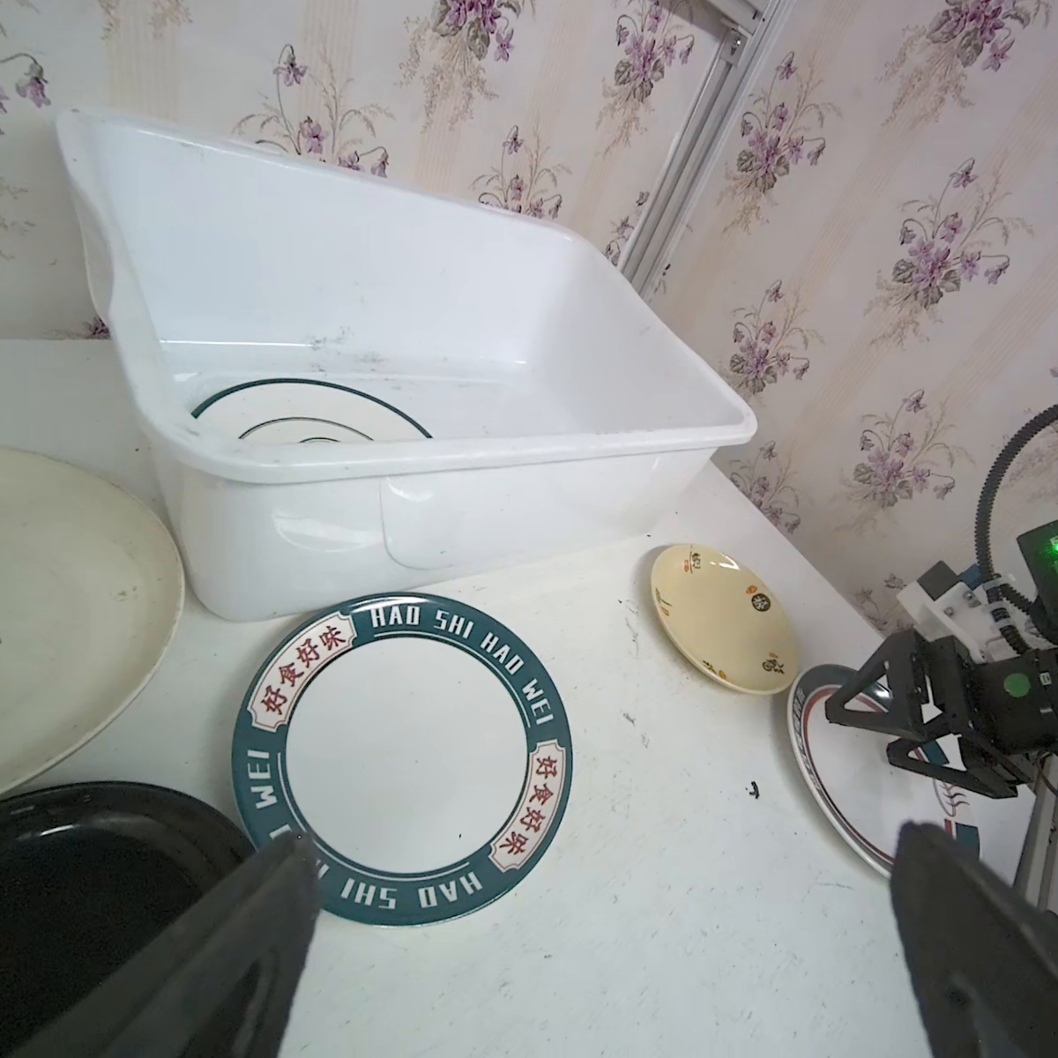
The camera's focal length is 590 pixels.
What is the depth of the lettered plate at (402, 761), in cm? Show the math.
Real span ≈ 18.0 cm
Edge pixels: (283, 640), (529, 874)
Apparent span = √((529 - 283)² + (874 - 640)²) = 340 px
Depth = focal length × real span / apparent span = 590 × 18.0 / 340 = 31.2 cm
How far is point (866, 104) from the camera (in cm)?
64.0
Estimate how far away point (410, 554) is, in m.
0.367
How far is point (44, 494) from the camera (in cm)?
32.9
